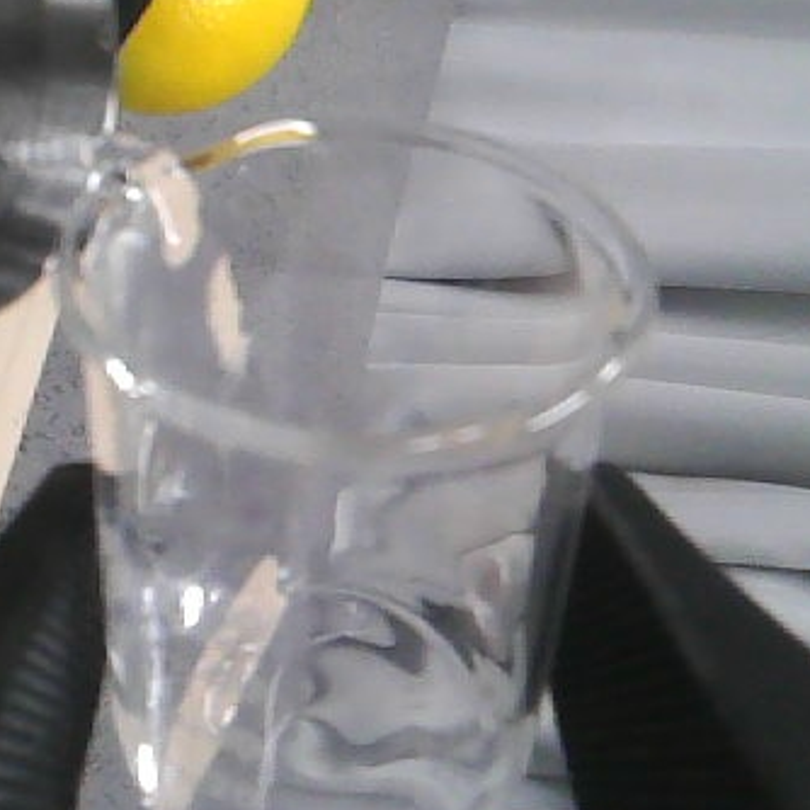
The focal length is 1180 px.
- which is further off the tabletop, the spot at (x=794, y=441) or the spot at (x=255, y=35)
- The spot at (x=794, y=441)
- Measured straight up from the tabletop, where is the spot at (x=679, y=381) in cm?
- ~16.6cm
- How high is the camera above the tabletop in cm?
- ~19.9cm
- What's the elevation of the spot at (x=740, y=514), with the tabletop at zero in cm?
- ~19.8cm
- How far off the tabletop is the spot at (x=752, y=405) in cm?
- ~20.2cm
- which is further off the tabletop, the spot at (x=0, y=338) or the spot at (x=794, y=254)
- The spot at (x=794, y=254)
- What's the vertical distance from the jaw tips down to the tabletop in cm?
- ~16.3cm
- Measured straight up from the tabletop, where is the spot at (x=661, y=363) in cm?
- ~15.6cm
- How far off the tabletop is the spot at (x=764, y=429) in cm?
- ~20.8cm
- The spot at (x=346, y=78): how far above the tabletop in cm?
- ~0.0cm
